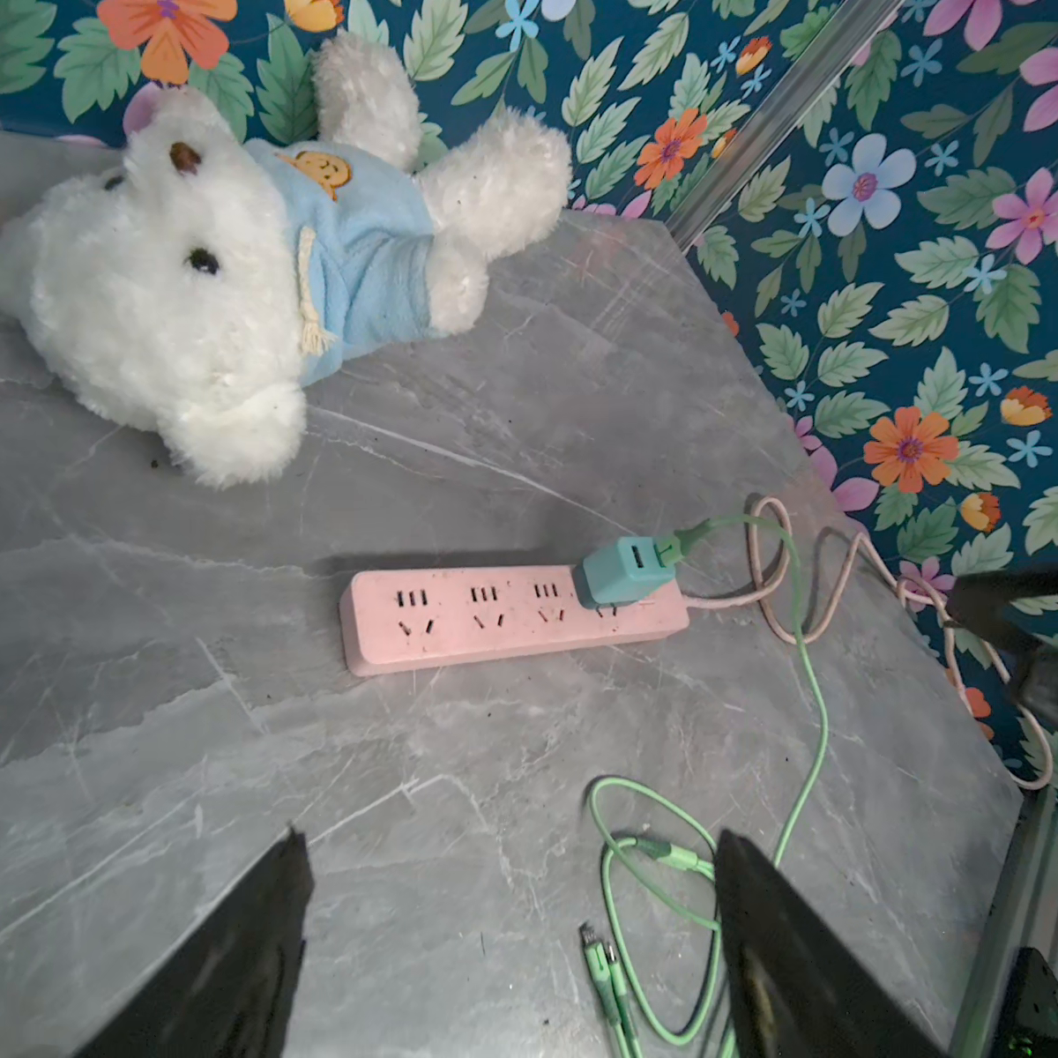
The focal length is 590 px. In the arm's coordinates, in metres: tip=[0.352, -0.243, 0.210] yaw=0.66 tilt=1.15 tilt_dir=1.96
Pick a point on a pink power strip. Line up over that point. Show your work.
Pink power strip: pixel (420, 619)
Spot straight below the gripper: (273, 933)
Error right in the picture ~ 0.035 m
Error up in the picture ~ 0.123 m
Picture right, in the arm's axes = (cos(yaw), sin(yaw)) = (cos(0.66), sin(0.66)) = (0.790, 0.613)
Picture up, in the arm's axes = (-sin(yaw), cos(yaw)) = (-0.613, 0.790)
Move = error right * picture right + error up * picture up = 0.035 * (0.790, 0.613) + 0.123 * (-0.613, 0.790) = (-0.048, 0.119) m
Target = tip + move = (0.352, -0.243) + (-0.048, 0.119) = (0.304, -0.124) m
Length of the move = sqrt((-0.048)**2 + 0.119**2) = 0.128 m
Already lined up (within 0.02 m)? 0.128 >= 0.02, so no
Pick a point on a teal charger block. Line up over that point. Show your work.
Teal charger block: pixel (625, 570)
Spot straight below the gripper: (273, 933)
Error right in the picture ~ 0.134 m
Error up in the picture ~ 0.156 m
Picture right, in the arm's axes = (cos(yaw), sin(yaw)) = (cos(0.66), sin(0.66)) = (0.790, 0.613)
Picture up, in the arm's axes = (-sin(yaw), cos(yaw)) = (-0.613, 0.790)
Move = error right * picture right + error up * picture up = 0.134 * (0.790, 0.613) + 0.156 * (-0.613, 0.790) = (0.010, 0.205) m
Target = tip + move = (0.352, -0.243) + (0.010, 0.205) = (0.362, -0.038) m
Length of the move = sqrt(0.010**2 + 0.205**2) = 0.205 m
Already lined up (within 0.02 m)? 0.205 >= 0.02, so no
